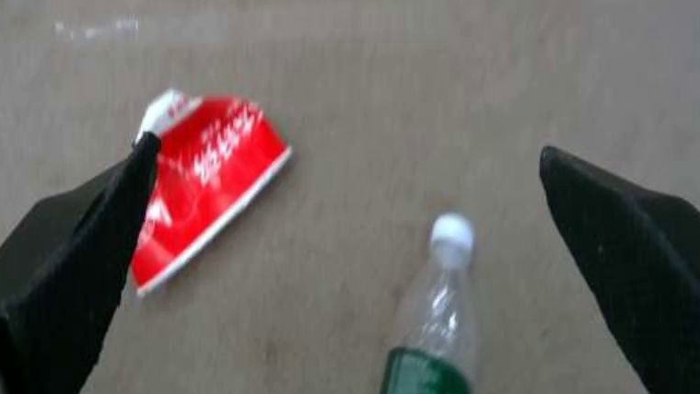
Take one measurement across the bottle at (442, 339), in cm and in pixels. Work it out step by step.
Real span ≈ 5.3 cm
Endpoints: (397, 330), (477, 346)
Span in pixels = √((477 - 397)² + (346 - 330)²) = 82 px
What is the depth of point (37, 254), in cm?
8.0
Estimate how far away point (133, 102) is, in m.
0.514
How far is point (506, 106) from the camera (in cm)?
42.1
